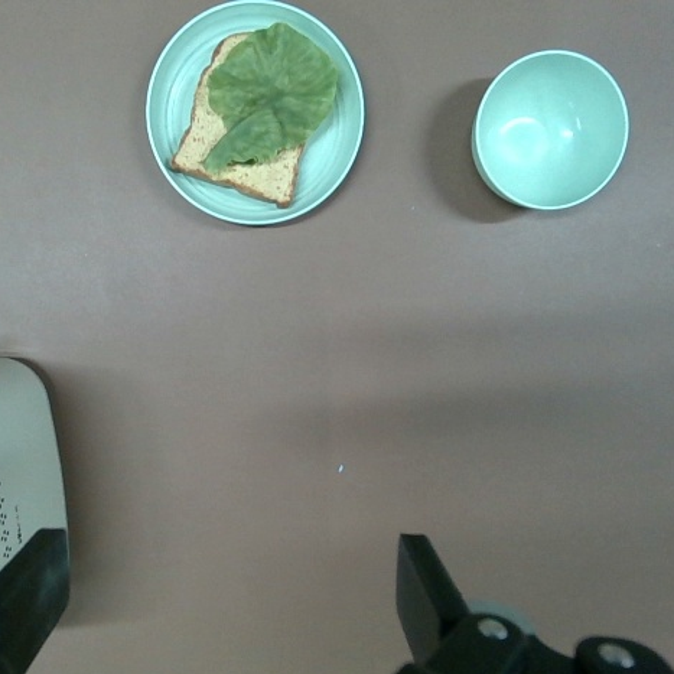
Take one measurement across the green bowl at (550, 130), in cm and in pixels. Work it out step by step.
Real size: about 13.4 cm
Opposite edges: (551, 51), (551, 209)
Size in the image = 209 - 51 = 158 px
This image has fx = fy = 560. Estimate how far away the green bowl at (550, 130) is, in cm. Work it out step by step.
Distance from the camera = focal length * real size / size in the image = 560 * 13.4 / 158 = 47.5 cm
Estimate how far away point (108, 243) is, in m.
0.540
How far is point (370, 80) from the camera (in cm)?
52.8
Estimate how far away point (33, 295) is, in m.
0.544
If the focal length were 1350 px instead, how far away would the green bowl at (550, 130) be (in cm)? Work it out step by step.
Distance from the camera = focal length * real size / size in the image = 1350 * 13.4 / 158 = 114.5 cm
